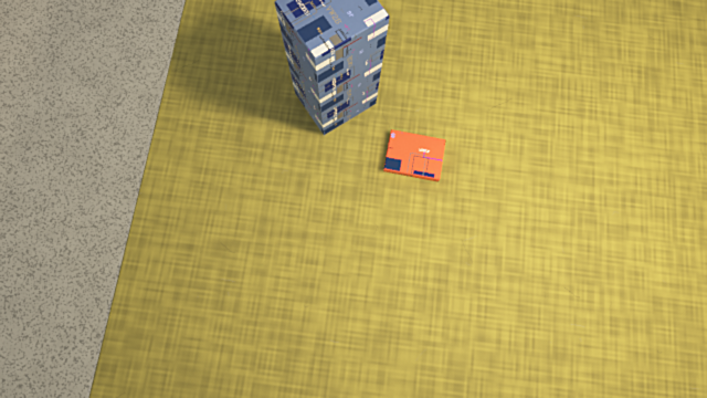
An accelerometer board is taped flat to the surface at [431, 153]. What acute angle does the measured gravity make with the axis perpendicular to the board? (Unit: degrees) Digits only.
0
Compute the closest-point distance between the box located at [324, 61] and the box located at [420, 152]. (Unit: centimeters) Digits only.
3.4
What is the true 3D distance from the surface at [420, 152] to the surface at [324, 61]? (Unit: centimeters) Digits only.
15.9
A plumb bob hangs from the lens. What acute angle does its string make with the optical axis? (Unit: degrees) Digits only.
13
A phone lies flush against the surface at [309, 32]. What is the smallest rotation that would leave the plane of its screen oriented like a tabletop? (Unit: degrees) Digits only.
0
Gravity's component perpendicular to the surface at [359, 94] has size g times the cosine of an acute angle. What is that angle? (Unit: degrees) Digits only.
90
